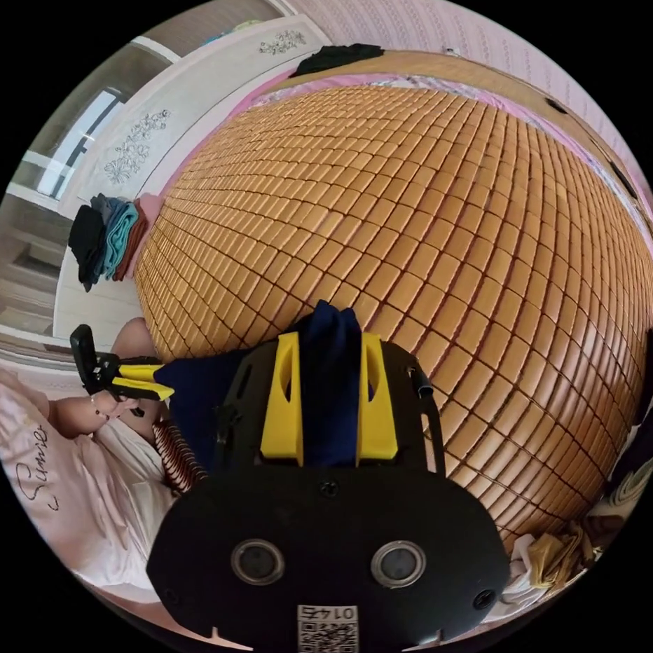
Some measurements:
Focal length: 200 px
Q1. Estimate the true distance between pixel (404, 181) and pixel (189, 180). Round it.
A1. Approximately 0.79 metres

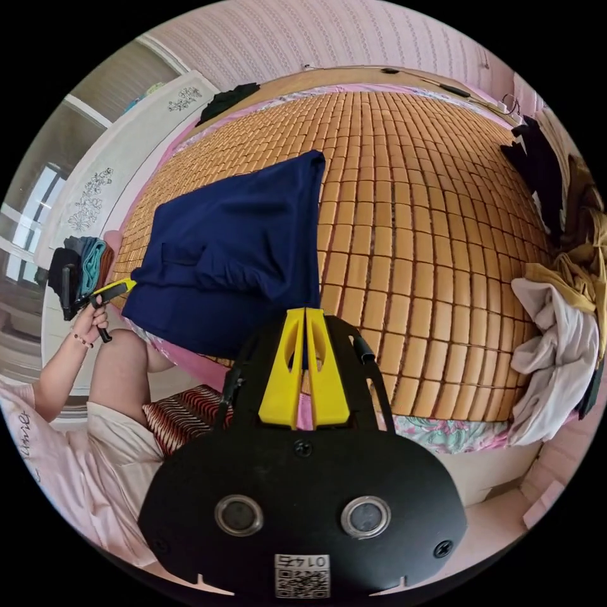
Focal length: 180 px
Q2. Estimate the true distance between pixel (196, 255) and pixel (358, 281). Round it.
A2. Approximately 0.29 metres

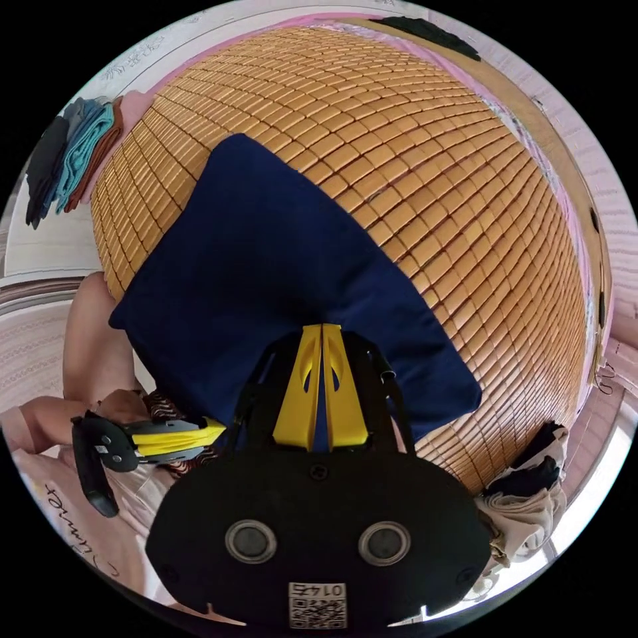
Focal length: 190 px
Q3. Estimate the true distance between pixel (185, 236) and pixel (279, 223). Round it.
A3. Approximately 0.14 metres

